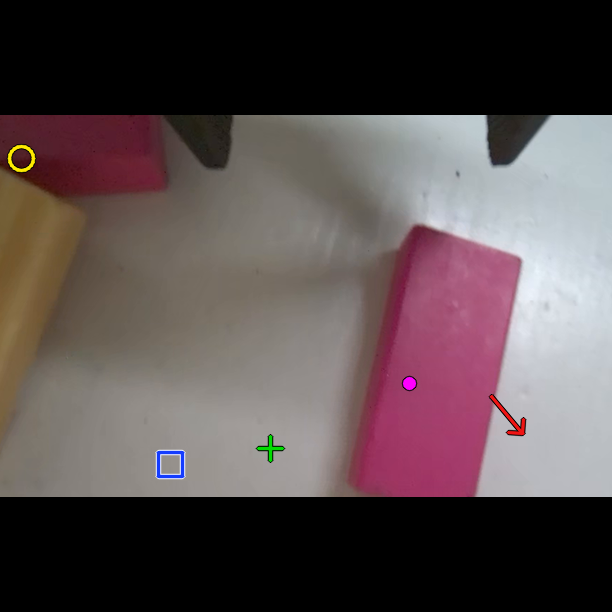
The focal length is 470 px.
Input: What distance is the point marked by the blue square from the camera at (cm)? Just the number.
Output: 11.9
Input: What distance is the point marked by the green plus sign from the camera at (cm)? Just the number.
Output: 12.0
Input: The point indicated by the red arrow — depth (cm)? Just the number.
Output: 12.0
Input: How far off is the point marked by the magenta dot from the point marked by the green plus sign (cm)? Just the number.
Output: 3.9
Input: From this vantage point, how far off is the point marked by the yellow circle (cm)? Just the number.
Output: 11.5
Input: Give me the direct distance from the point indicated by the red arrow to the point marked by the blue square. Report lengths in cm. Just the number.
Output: 9.3
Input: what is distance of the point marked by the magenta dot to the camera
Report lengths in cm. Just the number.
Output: 11.0
